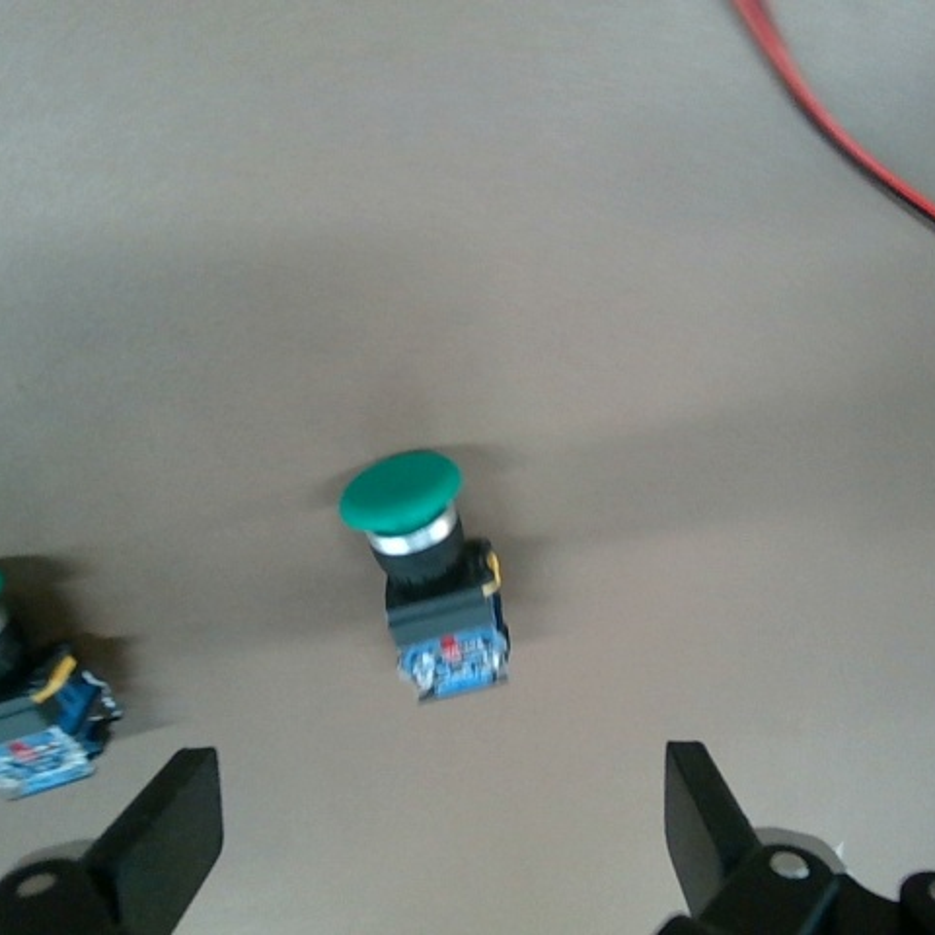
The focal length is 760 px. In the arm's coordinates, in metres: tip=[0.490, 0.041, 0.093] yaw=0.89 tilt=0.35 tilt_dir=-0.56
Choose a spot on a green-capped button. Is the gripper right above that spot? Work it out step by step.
Green-capped button: at (404, 491)
Going straight down, the gripper lands at: (449, 567)
Offset right in the image ≈ -0.012 m
Offset up in the image ≈ 0.025 m
Image right, in the arm's axes = (cos(yaw), sin(yaw)) = (cos(0.89), sin(0.89)) = (0.629, 0.777)
Image up, in the arm's axes = (-sin(yaw), cos(yaw)) = (-0.777, 0.629)
Move = offset right · image right + offset up · image up = -0.012 · (0.629, 0.777) + 0.025 · (-0.777, 0.629) = (-0.027, 0.006) m
Target = tip + move = (0.490, 0.041) + (-0.027, 0.006) = (0.463, 0.047) m
Length of the move = √((-0.027)² + 0.006²) = 0.028 m
Lined up (within 0.02 m)? 0.028 ≥ 0.02, so no
